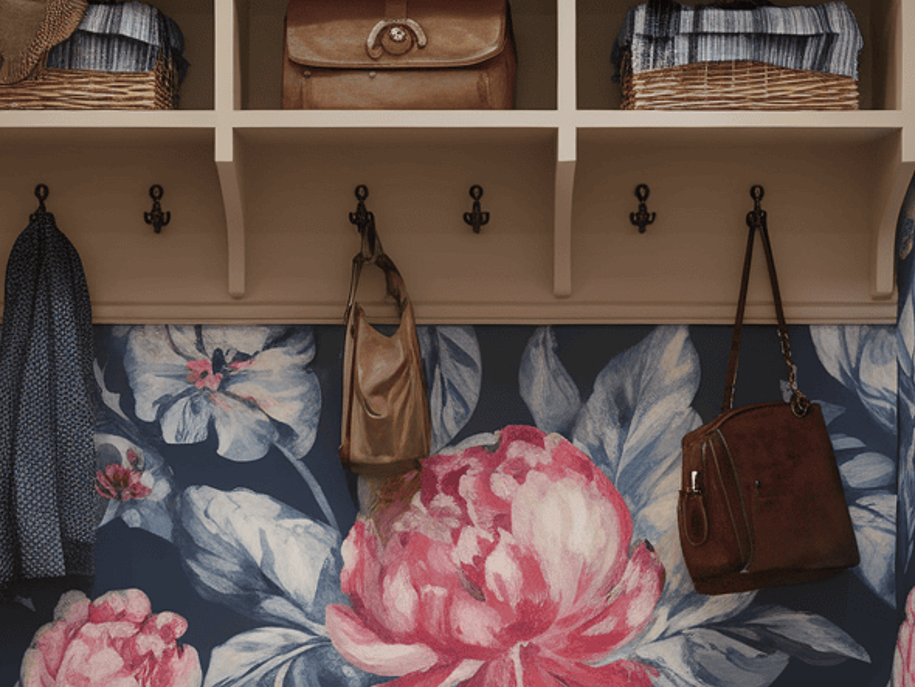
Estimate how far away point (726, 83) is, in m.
2.281
